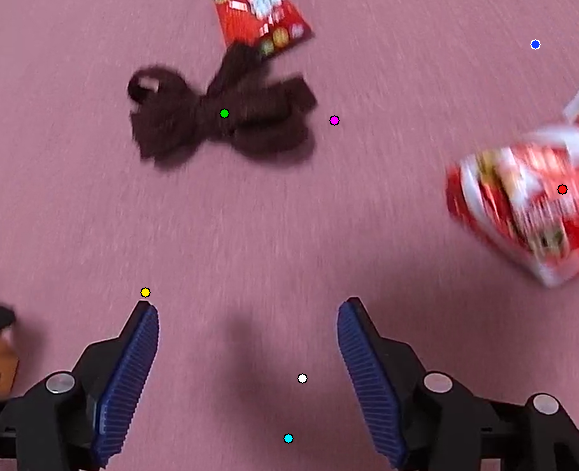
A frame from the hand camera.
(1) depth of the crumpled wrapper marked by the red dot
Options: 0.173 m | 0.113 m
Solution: 0.113 m
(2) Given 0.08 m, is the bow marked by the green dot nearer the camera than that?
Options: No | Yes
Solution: No
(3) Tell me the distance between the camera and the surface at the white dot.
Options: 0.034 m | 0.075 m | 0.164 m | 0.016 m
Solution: 0.164 m
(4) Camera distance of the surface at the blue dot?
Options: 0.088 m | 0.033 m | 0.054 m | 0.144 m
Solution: 0.144 m
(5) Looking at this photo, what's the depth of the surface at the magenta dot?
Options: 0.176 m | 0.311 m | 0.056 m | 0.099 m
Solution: 0.176 m
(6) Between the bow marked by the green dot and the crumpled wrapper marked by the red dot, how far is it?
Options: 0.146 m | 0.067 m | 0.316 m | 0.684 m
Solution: 0.146 m
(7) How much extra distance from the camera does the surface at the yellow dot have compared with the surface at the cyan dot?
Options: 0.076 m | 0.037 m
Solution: 0.037 m
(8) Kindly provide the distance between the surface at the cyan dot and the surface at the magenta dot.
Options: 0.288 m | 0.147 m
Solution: 0.147 m
